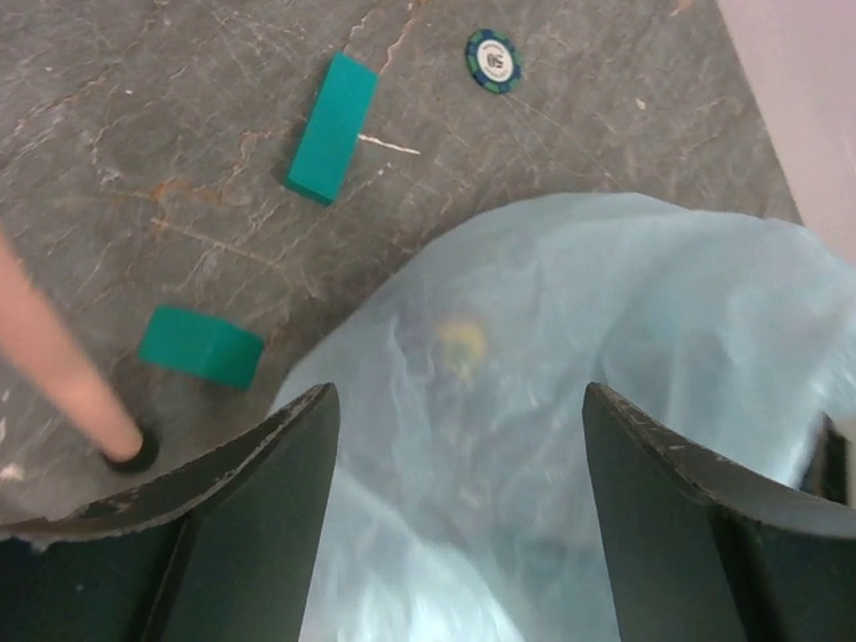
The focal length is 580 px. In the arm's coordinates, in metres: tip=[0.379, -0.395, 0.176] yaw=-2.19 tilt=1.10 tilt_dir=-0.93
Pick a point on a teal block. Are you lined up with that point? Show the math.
Teal block: at (323, 159)
Where the gripper would land if it went straight down: (299, 397)
Error right in the image ≈ 0.003 m
Error up in the image ≈ 0.118 m
Image right, in the arm's axes = (cos(yaw), sin(yaw)) = (cos(-2.19), sin(-2.19)) = (-0.580, -0.814)
Image up, in the arm's axes = (-sin(yaw), cos(yaw)) = (0.814, -0.580)
Move = error right · image right + error up · image up = 0.003 · (-0.580, -0.814) + 0.118 · (0.814, -0.580) = (0.094, -0.071) m
Goal = tip + move = (0.379, -0.395) + (0.094, -0.071) = (0.473, -0.466) m
Distance to move = √(0.094² + (-0.071)²) = 0.118 m
Lined up (within 0.02 m)? 0.118 ≥ 0.02, so no
